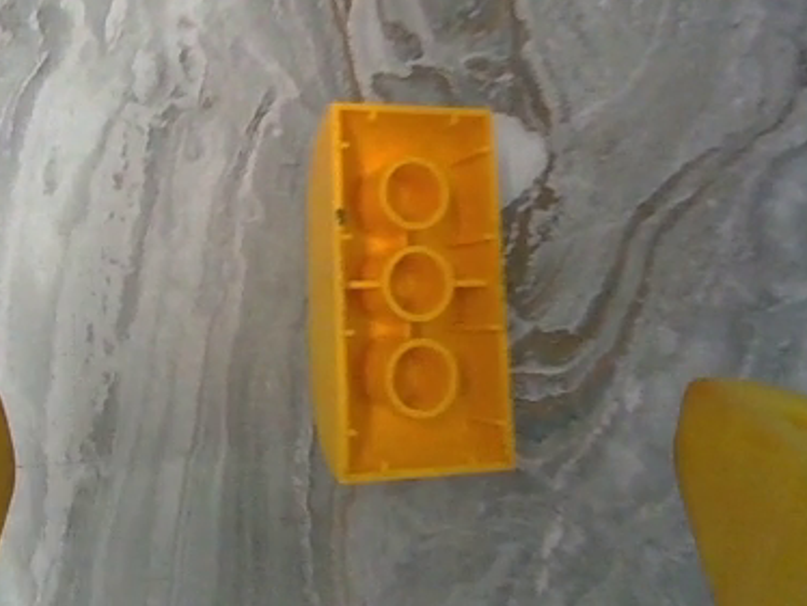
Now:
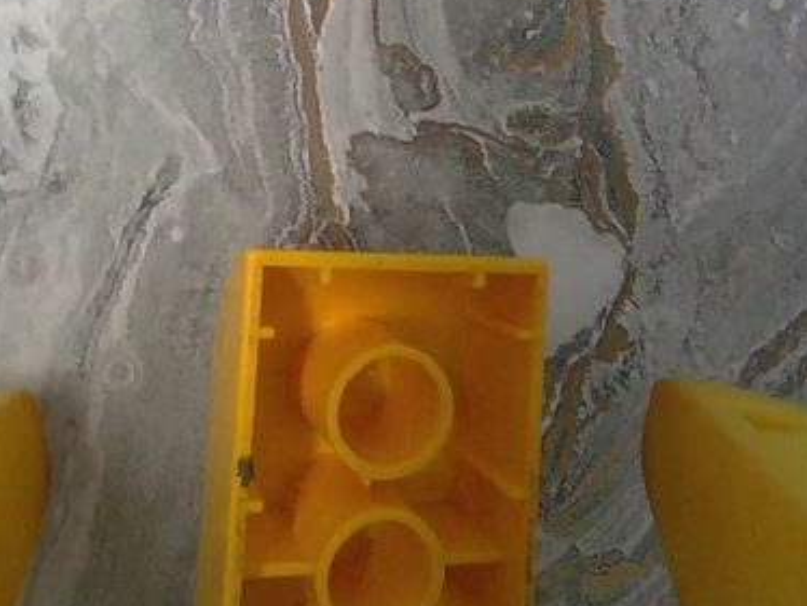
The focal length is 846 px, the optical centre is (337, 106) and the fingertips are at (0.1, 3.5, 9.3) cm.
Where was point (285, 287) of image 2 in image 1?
[351, 130]
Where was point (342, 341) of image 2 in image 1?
[384, 156]
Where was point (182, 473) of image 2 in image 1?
[291, 273]
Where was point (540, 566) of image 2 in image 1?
[516, 336]
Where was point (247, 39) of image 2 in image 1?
[307, 20]
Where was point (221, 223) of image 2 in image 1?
[301, 125]
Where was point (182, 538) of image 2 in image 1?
[294, 313]
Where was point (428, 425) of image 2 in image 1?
[435, 203]
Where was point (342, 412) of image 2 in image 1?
[388, 192]
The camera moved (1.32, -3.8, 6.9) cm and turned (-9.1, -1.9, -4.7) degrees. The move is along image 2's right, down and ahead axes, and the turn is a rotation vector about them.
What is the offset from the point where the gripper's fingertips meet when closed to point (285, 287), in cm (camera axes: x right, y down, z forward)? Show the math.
Same point in image 1: (351, 130)
Lens distortion: small
Without the rotation = (351, 130) rotated by (9.1, 1.9, 4.7) degrees = (383, -3)
Parallax in y = -3 − 287 = -290 px
Pixels from centre = -3 − 106 = -109 px
Depth = (focal length × move down − pixels from centre × move ahead) / parallax = (846 × (-3.8) − (-109) × 6.9) / (-290) = (-3214.8 − (-752.1)) / (-290) = -2462.7 / (-290) = 8.5 cm
Right of the camera = (x − centre x) × depth / focal length = (285 − 337) × 8.5 / 846 = -0.5 cm
Down from the camera = (y − centre y) × depth / focal length = (287 − 106) × 8.5 / 846 = 1.8 cm
From the fingertips = (right, down, depth) − fingertips = (-0.5, 1.8, 8.5) − (0.1, 3.5, 9.3) = (-0.6, -1.7, -0.8) cm
Would the fingertips close on that exact spot? no
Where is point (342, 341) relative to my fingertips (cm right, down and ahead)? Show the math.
Same point in image 1: (384, 156)
Lens distortion: small
Without the rotation = (384, 156) rotated by (9.1, 1.9, 4.7) degrees = (414, 26)
Parallax in y = 26 − 341 = -315 px
Pixels from centre = 26 − 106 = -80 px
Depth = (focal length × move down − pixels from centre × move ahead) / parallax = (846 × (-3.8) − (-80) × 6.9) / (-315) = (-3214.8 − (-552)) / (-315) = -2662.8 / (-315) = 8.5 cm
Right of the camera = (x − centre x) × depth / focal length = (342 − 337) × 8.5 / 846 = 0.1 cm
Down from the camera = (y − centre y) × depth / focal length = (341 − 106) × 8.5 / 846 = 2.4 cm
From the fingertips = (right, down, depth) − fingertips = (0.1, 2.4, 8.5) − (0.1, 3.5, 9.3) = (0.0, -1.1, -0.8) cm
Would the fingertips close on that exact spot? maybe
